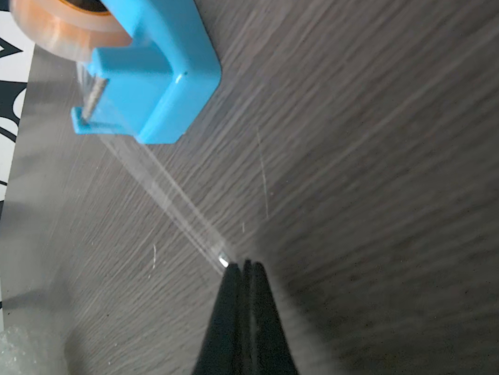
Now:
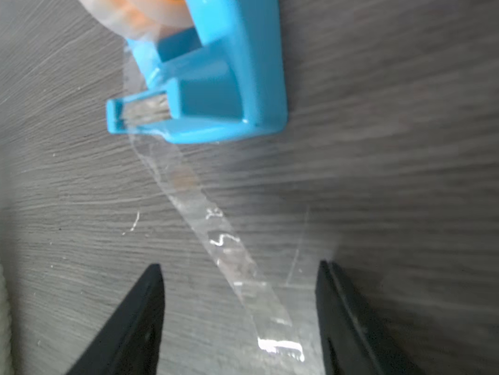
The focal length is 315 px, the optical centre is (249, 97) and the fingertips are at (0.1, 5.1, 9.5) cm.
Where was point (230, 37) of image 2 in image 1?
[143, 16]
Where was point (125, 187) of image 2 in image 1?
[141, 228]
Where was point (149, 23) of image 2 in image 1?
[84, 35]
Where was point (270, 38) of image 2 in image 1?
[187, 16]
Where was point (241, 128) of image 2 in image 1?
[177, 86]
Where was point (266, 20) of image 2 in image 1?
[180, 5]
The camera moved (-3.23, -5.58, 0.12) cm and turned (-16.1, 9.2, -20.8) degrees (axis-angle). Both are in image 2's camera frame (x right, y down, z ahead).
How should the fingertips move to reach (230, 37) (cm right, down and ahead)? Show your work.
Match in image 1: (143, 16)
Lens distortion: small
With the camera's turn undone = (143, 16) rotated by (16.1, -9.2, 20.8) degrees = (126, -149)
Parallax in y = -149 - 37 = -186 px
Pixels from centre = -149 - 97 = -246 px
Depth = (focal length × move down - pixels from centre × move ahead) / parallax = (315 × (-5.58) - (-246) × 0.12) / (-186) = (-1757.7 - (-29.52)) / (-186) = -1728.18 / (-186) = 9.3 cm
Right of the camera = (x - centre x) × depth / focal length = (230 - 249) × 9.3 / 315 = -0.6 cm
Down from the camera = (y - centre y) × depth / focal length = (37 - 97) × 9.3 / 315 = -1.8 cm
From the fingertips = (right, down, depth) - fingertips = (-0.6, -1.8, 9.3) - (0.1, 5.1, 9.5) = (-0.7, -6.9, -0.2) cm
Between the fingers? no
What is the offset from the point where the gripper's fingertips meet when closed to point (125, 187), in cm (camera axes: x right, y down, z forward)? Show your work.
Match in image 1: (141, 228)
Lens distortion: small
With the camera's turn undone = (141, 228) rotated by (16.1, -9.2, 20.8) degrees = (64, 85)
Parallax in y = 85 - 187 = -102 px
Pixels from centre = 85 - 97 = -12 px
Depth = (focal length × move down - pixels from centre × move ahead) / parallax = (315 × (-5.58) - (-12) × 0.12) / (-102) = (-1757.7 - (-1.44)) / (-102) = -1756.26 / (-102) = 17.2 cm
Right of the camera ≈ -6.8 cm
Down from the camera ≈ 4.6 cm
From the fingertips = (right, down, depth) - fingertips = (-6.8, 4.6, 17.2) - (0.1, 5.1, 9.5) = (-6.9, -0.5, 7.7) cm
Between the fingers? no
